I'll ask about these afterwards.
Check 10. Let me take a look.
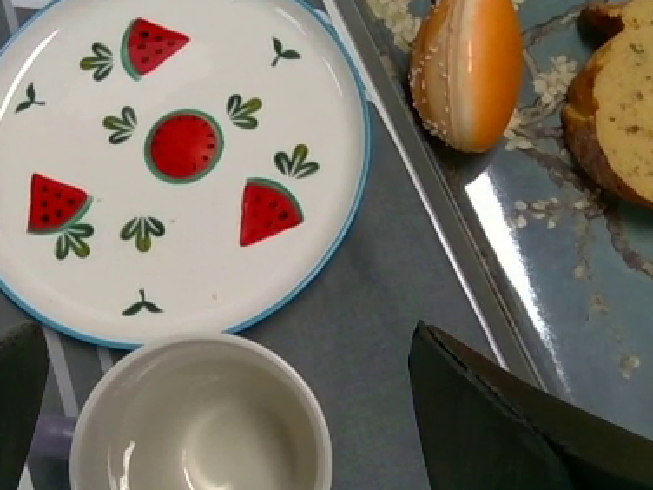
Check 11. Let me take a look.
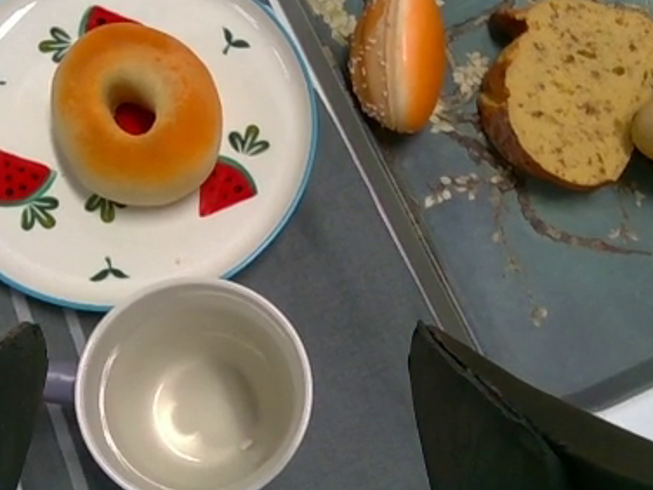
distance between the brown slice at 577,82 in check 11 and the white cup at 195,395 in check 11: 257 mm
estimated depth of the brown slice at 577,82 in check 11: 378 mm
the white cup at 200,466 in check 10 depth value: 290 mm
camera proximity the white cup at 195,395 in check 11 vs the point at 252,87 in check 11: The white cup at 195,395 in check 11
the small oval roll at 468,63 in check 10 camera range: 302 mm
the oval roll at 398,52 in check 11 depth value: 342 mm
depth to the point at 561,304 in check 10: 320 mm
